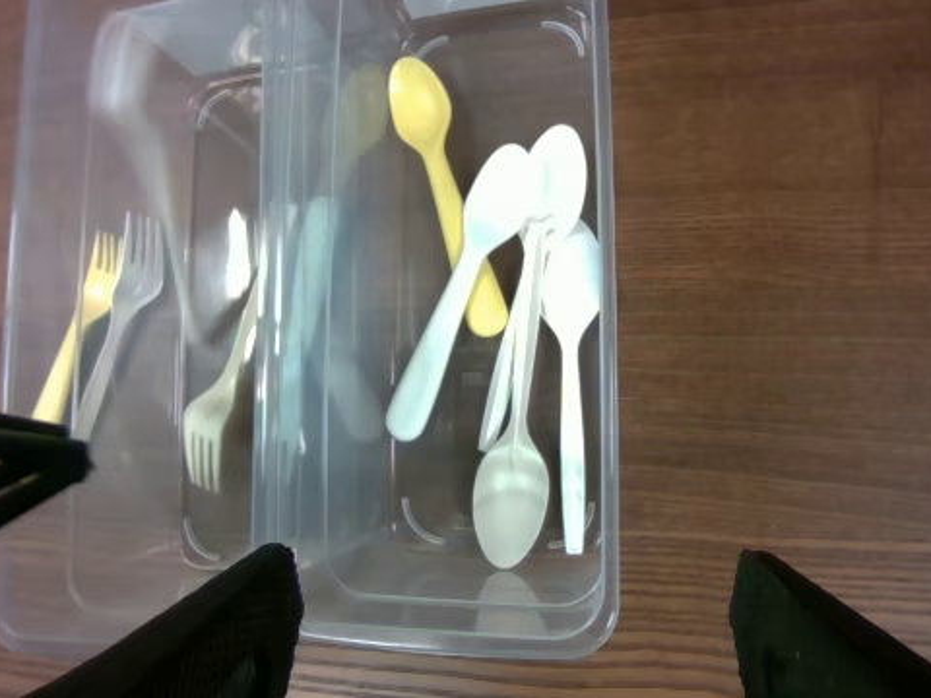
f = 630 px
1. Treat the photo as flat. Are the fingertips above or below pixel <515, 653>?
above
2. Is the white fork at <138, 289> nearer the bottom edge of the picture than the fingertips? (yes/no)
no
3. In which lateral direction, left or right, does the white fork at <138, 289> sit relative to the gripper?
left
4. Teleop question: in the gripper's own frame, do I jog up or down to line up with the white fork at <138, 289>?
down
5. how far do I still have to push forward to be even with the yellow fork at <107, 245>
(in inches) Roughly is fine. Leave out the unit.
12
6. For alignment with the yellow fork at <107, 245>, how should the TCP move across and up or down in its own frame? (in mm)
256 left, then 33 down
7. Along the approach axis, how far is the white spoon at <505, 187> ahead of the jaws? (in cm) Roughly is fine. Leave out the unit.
25
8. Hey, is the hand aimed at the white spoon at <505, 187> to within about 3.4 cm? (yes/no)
yes
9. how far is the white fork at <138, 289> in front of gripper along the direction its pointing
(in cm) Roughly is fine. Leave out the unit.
29
